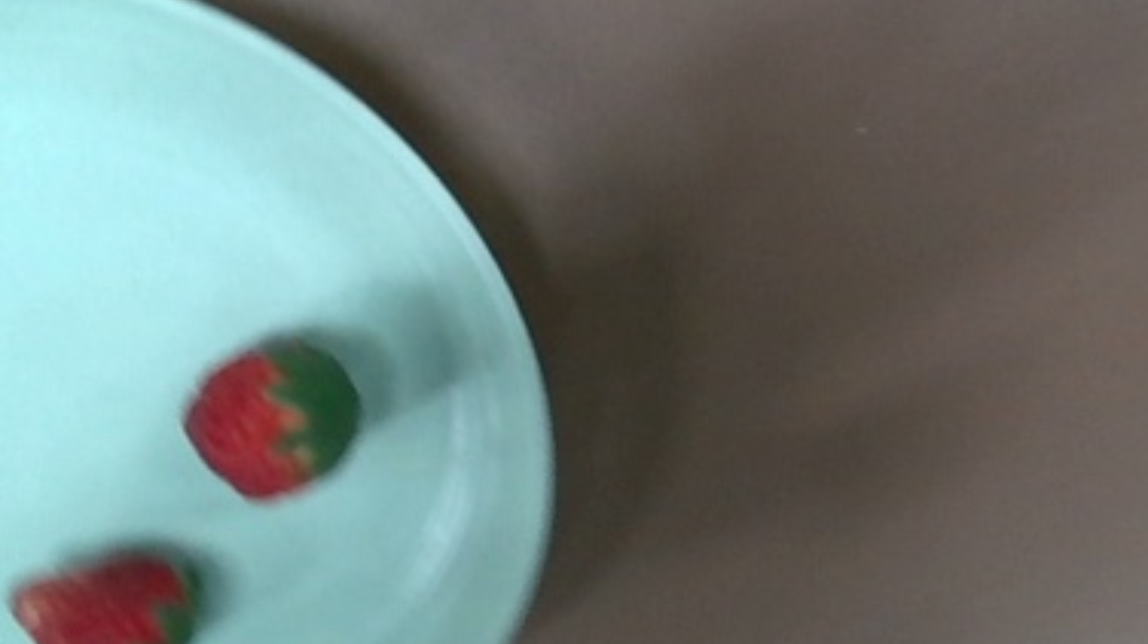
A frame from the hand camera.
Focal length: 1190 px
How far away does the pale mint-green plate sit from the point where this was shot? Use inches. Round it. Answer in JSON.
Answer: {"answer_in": 9}
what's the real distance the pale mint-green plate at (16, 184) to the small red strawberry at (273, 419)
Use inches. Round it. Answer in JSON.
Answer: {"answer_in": 3}
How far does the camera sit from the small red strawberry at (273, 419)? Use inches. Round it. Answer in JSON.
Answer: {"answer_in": 9}
